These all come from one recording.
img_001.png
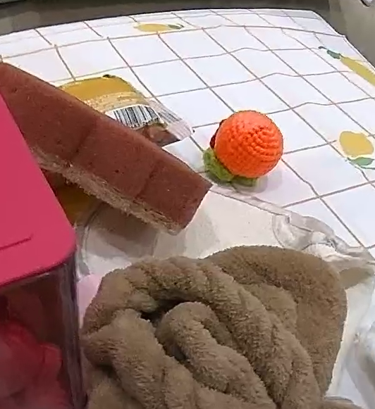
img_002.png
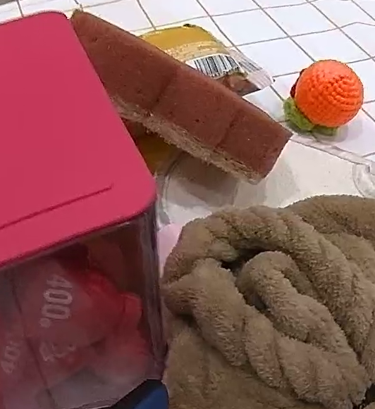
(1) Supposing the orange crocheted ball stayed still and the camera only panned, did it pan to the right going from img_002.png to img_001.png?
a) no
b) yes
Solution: b) yes
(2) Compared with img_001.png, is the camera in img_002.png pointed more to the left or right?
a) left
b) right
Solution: a) left
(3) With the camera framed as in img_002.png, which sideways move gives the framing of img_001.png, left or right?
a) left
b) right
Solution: b) right
